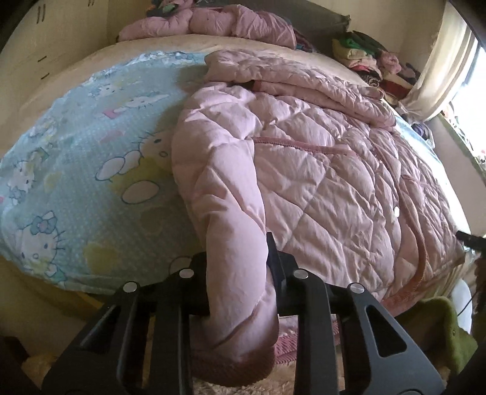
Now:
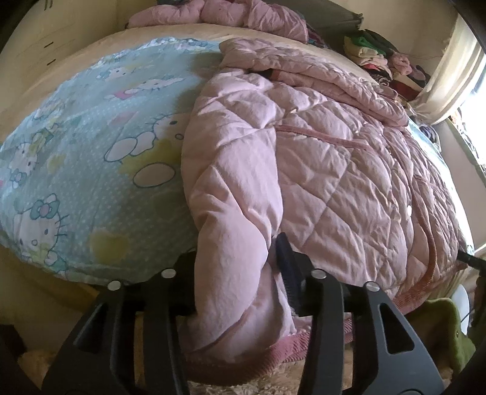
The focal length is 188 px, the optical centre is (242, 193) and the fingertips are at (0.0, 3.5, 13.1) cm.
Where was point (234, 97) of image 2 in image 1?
[216, 108]
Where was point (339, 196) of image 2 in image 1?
[316, 203]
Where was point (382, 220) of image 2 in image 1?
[363, 224]
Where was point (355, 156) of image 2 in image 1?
[334, 162]
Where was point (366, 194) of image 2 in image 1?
[345, 199]
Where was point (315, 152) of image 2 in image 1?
[291, 162]
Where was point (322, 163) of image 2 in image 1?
[298, 172]
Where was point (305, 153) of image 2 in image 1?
[281, 163]
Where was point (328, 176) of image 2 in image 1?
[305, 184]
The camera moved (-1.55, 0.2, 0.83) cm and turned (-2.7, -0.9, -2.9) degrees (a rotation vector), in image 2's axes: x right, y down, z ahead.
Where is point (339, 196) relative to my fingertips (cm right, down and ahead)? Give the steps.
Same point in image 1: (316, 203)
Lens distortion: too large to triangulate
Estimated depth ≈ 13.6 cm
Right of the camera ≈ 7.7 cm
Down from the camera ≈ 0.3 cm
From the fingertips = (right, down, depth) - fingertips = (7.7, 0.3, 13.6) - (0.0, 3.5, 13.1) = (7.7, -3.2, 0.5) cm
Between the fingers? no
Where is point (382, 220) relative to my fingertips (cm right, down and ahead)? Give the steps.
Same point in image 1: (363, 224)
Lens distortion: too large to triangulate
Estimated depth ≈ 13.6 cm
Right of the camera ≈ 12.8 cm
Down from the camera ≈ 2.5 cm
From the fingertips = (right, down, depth) - fingertips = (12.8, 2.5, 13.6) - (0.0, 3.5, 13.1) = (12.8, -1.0, 0.5) cm
Between the fingers? no
